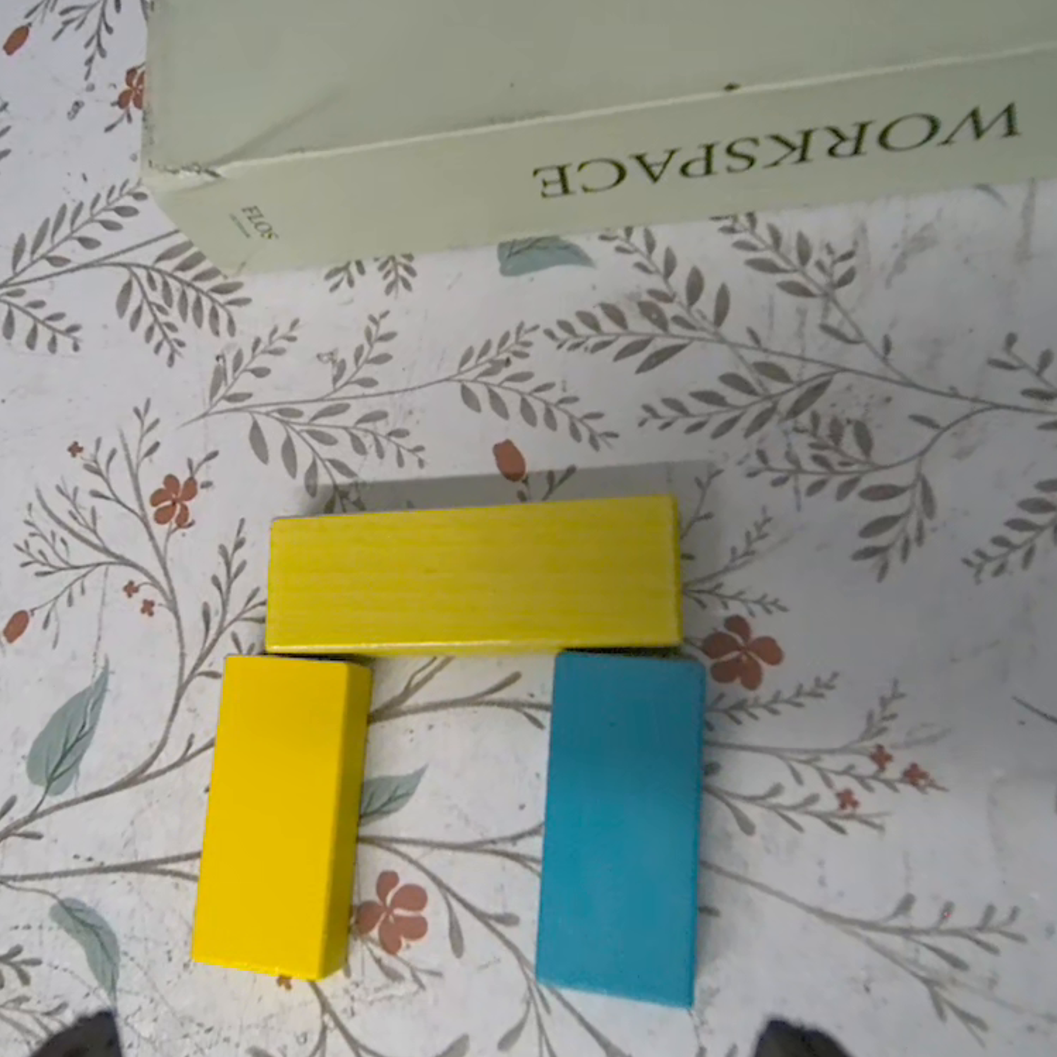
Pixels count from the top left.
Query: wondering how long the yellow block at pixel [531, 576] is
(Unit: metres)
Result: 0.089 metres
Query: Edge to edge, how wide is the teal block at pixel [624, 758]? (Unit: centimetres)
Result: 2.9 centimetres
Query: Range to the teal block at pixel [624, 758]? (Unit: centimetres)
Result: 18.7 centimetres
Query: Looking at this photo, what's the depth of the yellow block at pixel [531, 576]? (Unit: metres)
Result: 0.199 metres
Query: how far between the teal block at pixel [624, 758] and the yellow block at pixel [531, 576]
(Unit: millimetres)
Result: 39 millimetres
